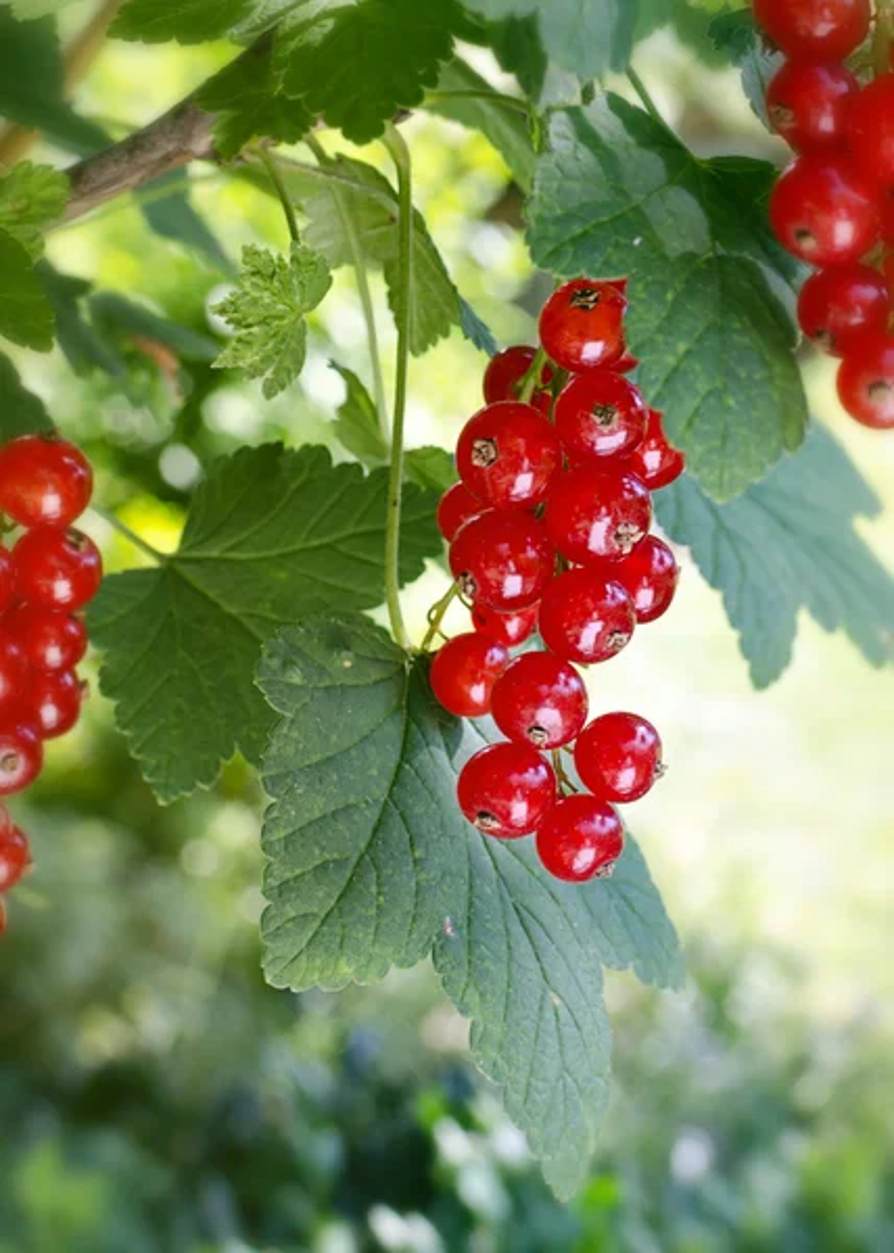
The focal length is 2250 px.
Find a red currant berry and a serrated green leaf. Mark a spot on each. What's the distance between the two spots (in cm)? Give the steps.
Red currant berry: pixel (826, 211), depth ~ 19.6 cm
Serrated green leaf: pixel (679, 280), depth ~ 20.0 cm
Difference across the image ~ 1.3 cm
Depth difference = 20.0 - 19.6 = 0.4 cm
Straight-line distance = sqrt(difference across the image**2 + depth difference**2) = sqrt(1.3**2 + 0.4**2) = 1.4 cm
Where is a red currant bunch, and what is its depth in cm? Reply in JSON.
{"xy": [556, 579], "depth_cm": 21.4}
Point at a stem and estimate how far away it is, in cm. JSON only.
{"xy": [402, 381], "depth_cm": 22.3}
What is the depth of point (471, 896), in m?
0.22
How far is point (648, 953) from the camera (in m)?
0.24
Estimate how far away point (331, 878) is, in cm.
20.7
